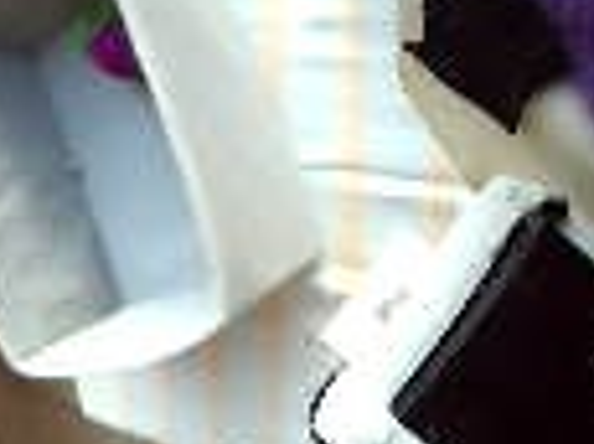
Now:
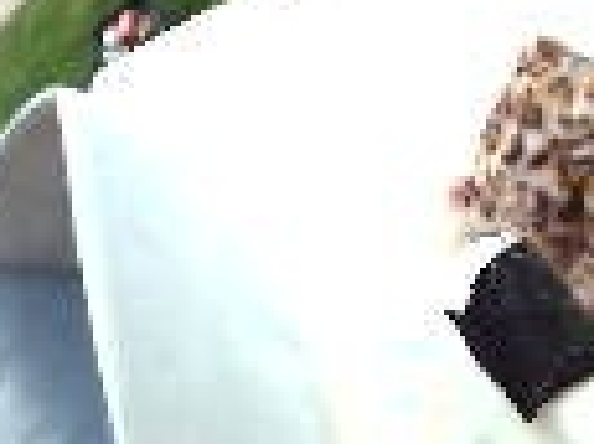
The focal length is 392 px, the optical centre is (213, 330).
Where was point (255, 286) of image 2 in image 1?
out of view
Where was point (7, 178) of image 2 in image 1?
out of view
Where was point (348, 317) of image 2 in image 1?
[274, 11]
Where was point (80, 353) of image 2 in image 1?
[39, 114]
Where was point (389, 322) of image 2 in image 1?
[306, 8]
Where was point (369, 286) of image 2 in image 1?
out of view
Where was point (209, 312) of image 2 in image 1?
out of view
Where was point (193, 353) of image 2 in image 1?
out of view
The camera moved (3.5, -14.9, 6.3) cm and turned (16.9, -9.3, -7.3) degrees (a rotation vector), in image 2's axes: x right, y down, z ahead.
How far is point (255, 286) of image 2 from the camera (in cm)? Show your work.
In image 1: out of view, so can't triangulate
Depth: about 22.0 cm
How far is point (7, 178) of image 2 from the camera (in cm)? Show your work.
In image 1: out of view, so can't triangulate
Depth: about 22.5 cm
